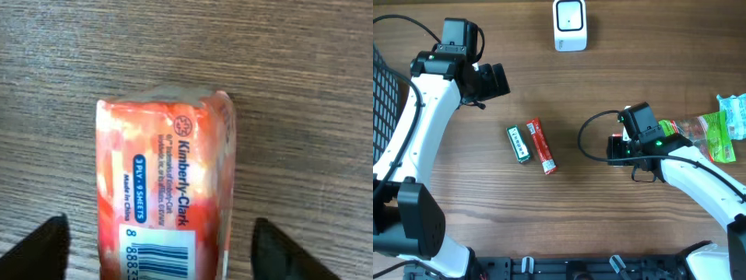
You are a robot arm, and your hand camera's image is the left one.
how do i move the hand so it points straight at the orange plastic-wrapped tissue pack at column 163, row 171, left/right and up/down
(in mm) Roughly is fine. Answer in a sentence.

The planar move that aligns the end effector with the orange plastic-wrapped tissue pack at column 163, row 171 is 1 mm to the right and 30 mm up.

